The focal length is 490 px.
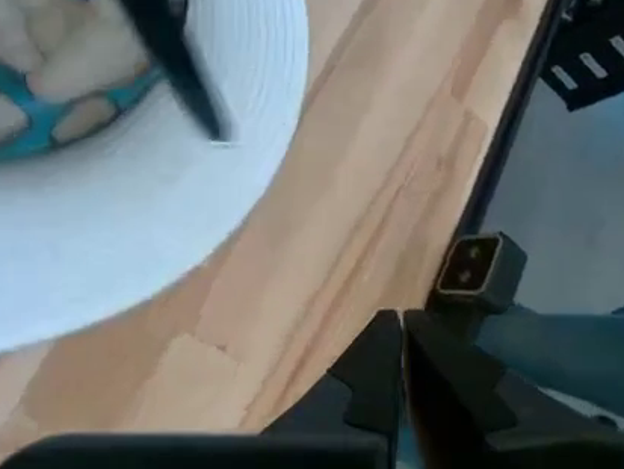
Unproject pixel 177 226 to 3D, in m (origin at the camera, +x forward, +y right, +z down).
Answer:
(0.271, -0.072, -0.004)

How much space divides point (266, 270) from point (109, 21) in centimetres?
15.2

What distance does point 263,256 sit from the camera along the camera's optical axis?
29.2 cm

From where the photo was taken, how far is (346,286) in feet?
1.021

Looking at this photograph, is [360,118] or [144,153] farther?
[360,118]

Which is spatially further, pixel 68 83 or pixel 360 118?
pixel 360 118

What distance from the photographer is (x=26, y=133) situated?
0.230 metres

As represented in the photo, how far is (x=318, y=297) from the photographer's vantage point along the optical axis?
30.3cm

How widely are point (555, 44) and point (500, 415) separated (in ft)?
2.278

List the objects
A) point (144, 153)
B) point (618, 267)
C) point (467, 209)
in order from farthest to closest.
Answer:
1. point (618, 267)
2. point (467, 209)
3. point (144, 153)

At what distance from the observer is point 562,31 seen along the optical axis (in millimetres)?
601

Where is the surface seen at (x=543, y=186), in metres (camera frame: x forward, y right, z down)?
(1.729, 0.850, -0.175)

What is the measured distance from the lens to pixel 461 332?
1.001 feet

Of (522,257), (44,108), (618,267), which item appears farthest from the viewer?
(618,267)

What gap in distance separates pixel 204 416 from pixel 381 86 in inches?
9.39

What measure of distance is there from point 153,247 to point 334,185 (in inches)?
4.59

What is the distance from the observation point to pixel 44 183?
0.248m

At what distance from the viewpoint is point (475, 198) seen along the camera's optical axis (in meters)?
0.365

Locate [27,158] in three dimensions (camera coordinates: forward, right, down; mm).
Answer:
(228, -125, -34)

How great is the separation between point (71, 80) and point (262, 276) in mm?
137

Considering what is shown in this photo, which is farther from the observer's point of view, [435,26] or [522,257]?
[435,26]

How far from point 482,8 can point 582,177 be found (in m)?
1.709

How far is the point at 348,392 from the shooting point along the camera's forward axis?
0.066 meters
